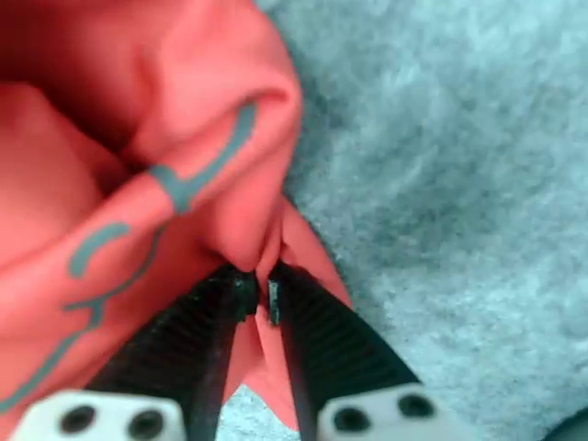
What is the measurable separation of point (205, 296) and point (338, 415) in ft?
0.16

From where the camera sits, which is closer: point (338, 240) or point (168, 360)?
point (168, 360)

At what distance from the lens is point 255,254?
0.390ft

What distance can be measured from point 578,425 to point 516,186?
133 millimetres

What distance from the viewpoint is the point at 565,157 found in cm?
8.7

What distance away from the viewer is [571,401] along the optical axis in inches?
6.29

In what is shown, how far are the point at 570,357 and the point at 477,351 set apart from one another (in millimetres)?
30

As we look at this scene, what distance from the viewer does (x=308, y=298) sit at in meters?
0.11

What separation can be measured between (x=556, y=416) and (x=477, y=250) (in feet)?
0.38

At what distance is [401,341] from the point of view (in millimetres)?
139

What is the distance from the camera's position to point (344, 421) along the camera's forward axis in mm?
76

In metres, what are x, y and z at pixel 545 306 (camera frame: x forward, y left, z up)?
(0.119, -0.073, -0.026)

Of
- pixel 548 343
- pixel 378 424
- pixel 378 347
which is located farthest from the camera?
pixel 548 343

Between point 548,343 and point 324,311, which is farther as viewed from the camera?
point 548,343

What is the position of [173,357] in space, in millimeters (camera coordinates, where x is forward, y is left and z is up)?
(91, 25, -31)

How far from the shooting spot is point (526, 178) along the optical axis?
0.09 m

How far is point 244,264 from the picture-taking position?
0.399 ft
